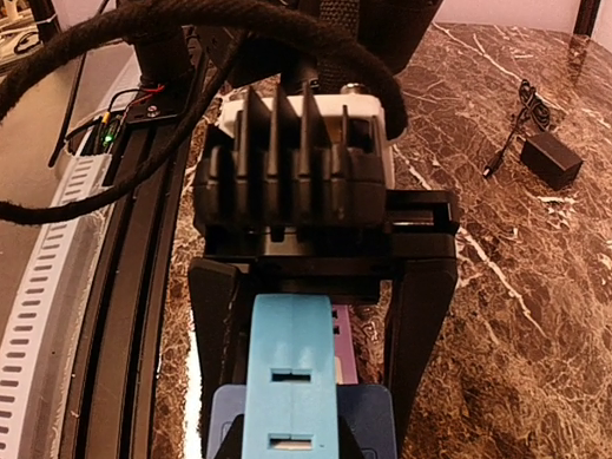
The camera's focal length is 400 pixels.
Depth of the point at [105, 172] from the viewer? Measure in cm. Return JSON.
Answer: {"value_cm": 34.3}
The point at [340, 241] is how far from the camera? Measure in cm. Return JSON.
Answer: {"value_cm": 13.4}
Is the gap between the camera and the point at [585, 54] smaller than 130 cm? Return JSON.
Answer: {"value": true}
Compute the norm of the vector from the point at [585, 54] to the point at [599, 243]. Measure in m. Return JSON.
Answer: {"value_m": 0.468}
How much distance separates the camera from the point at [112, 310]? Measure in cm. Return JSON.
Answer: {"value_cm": 24.7}
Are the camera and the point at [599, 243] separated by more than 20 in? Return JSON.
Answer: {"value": false}
